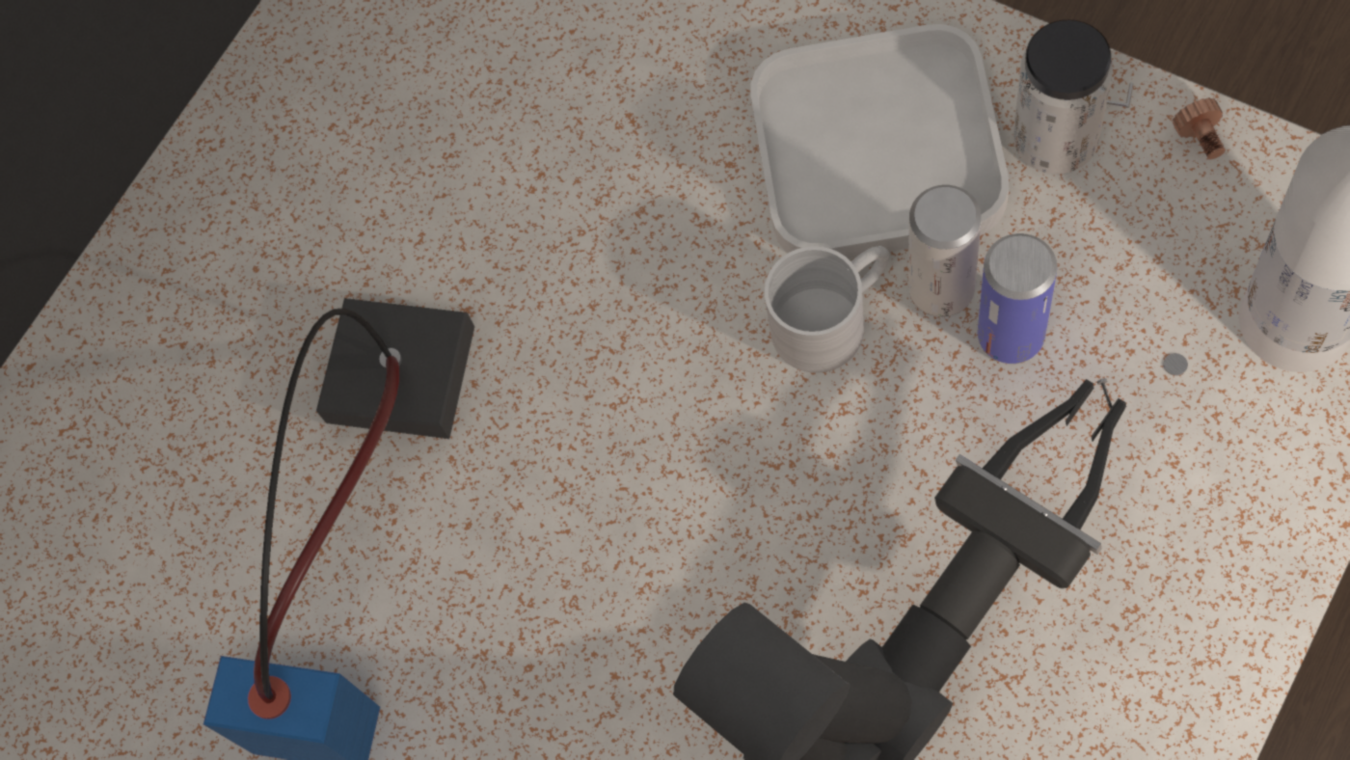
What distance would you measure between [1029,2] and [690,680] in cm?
157.2

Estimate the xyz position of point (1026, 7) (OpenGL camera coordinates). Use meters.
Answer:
(0.439, 0.466, -2.395)

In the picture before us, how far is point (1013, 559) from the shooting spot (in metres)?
1.334

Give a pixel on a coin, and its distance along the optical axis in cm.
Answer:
[1175,364], 149.4 cm

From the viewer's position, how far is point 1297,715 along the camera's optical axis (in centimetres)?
204.3

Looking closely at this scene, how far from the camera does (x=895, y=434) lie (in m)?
1.500

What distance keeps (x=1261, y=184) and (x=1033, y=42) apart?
23.8cm

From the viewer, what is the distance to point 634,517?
149.9 centimetres

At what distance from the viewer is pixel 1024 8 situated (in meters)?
2.395

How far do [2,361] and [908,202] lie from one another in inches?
30.19

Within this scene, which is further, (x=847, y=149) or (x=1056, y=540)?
(x=847, y=149)

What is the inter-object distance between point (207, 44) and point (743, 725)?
36.42 inches

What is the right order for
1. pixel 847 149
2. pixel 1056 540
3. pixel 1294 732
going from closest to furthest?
pixel 1056 540 → pixel 847 149 → pixel 1294 732

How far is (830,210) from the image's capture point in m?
1.574

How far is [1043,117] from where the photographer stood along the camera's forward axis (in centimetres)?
148.4

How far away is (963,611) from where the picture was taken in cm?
132.4

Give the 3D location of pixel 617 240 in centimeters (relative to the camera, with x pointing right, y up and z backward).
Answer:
(-4.8, 11.5, -158.9)

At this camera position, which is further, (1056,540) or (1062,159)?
(1062,159)
